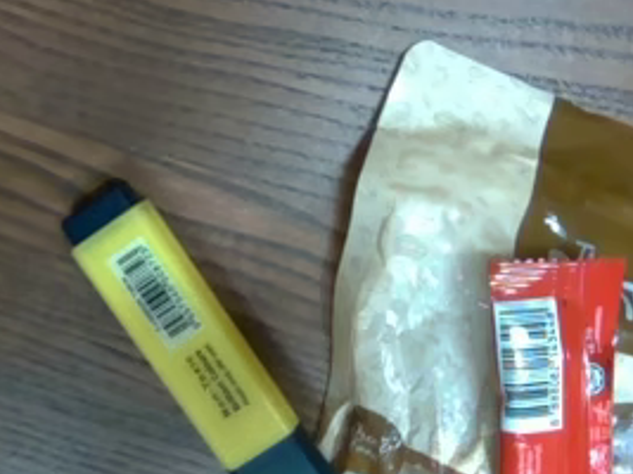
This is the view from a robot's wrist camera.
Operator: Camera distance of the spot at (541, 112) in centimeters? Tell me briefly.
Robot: 21.9 cm, roughly.
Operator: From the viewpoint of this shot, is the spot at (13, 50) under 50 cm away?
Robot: yes
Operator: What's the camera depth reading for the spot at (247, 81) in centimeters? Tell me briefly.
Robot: 21.2 cm or so.
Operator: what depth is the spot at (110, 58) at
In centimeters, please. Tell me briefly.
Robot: About 20.7 cm.
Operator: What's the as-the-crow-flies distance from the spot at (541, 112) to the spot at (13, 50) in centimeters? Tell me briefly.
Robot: It comes to 14.5 cm.
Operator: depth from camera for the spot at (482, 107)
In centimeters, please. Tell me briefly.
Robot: Close to 21.6 cm.
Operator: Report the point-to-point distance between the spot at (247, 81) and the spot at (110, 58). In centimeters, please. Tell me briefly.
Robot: Looks like 3.8 cm.
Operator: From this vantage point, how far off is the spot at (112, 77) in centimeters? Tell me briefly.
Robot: Looks like 20.8 cm.
